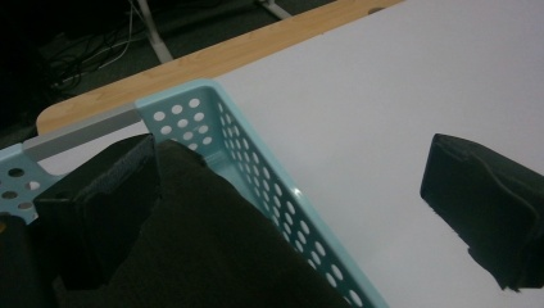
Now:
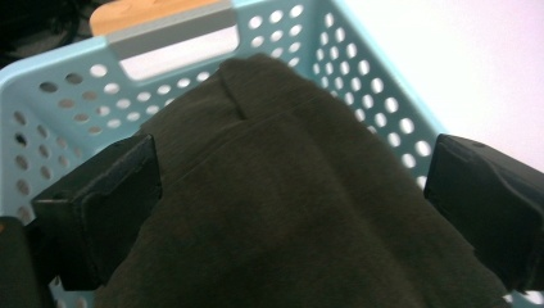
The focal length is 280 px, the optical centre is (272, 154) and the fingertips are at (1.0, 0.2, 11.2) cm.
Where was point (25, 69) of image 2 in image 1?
out of view
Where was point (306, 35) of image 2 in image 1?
[209, 119]
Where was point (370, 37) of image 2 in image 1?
[244, 120]
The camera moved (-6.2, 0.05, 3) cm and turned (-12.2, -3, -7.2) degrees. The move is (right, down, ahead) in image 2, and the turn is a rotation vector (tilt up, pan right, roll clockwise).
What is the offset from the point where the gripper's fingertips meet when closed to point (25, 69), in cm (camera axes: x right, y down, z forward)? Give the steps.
Same point in image 1: out of view, so can't triangulate
Estimated depth ≈ 15.7 cm
Right of the camera ≈ -14.0 cm
Down from the camera ≈ -4.8 cm
Offset = (right, down, depth) − fingertips = (-14.0, -4.8, 15.7) − (1.0, 0.2, 11.2) = (-15.0, -5.0, 4.5) cm
Would the fingertips close on that exact spot? no
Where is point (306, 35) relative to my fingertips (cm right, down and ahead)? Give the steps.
Same point in image 1: (209, 119)
Lens distortion: small
With the camera's turn undone = (209, 119) rotated by (12.2, 3, 7.2) degrees = (230, 49)
Shift in x = 230 − 306 = -76 px
Pixels from centre = 230 − 272 = -42 px
Depth = (focal length × move right − pixels from centre × move ahead) / shift = (280 × (-6.2) − (-42) × 3) / (-76) = (-1736 − (-126)) / (-76) = -1610 / (-76) = 21.2 cm
Right of the camera = (x − centre x) × depth / focal length = (306 − 272) × 21.2 / 280 = 2.6 cm
Down from the camera = (y − centre y) × depth / focal length = (35 − 154) × 21.2 / 280 = -9.0 cm
Offset = (right, down, depth) − fingertips = (2.6, -9.0, 21.2) − (1.0, 0.2, 11.2) = (1.6, -9.2, 10.0) cm
Would the fingertips close on that exact spot? no
